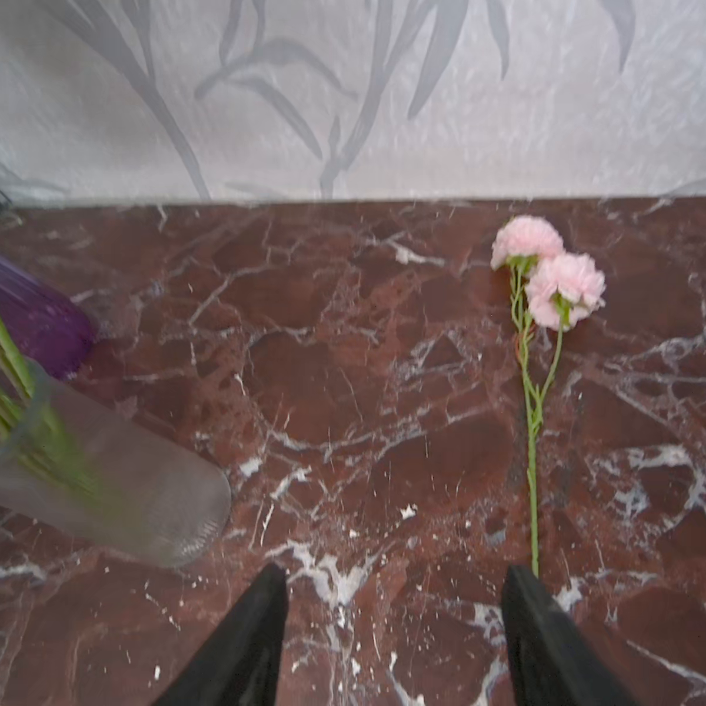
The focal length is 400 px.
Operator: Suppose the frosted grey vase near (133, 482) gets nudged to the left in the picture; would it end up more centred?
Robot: No
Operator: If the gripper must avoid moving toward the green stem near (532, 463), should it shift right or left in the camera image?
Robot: Left
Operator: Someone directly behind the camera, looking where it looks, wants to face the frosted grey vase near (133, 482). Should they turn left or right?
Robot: Left
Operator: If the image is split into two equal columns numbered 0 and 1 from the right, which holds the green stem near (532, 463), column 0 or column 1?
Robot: Column 0
